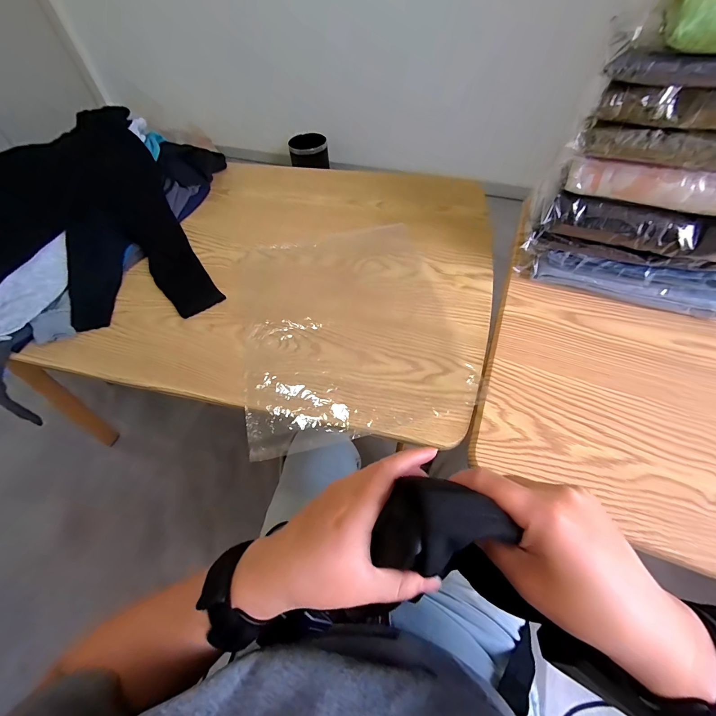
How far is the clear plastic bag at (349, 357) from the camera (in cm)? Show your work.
Opposite edges: (245, 349), (484, 349)
Actual span ≈ 36.0 cm
Apparent span = 484 - 245 = 239 px
Focal length ≈ 330 px
Depth = focal length · actual span / apparent span = 330 · 36.0 / 239 = 49.7 cm
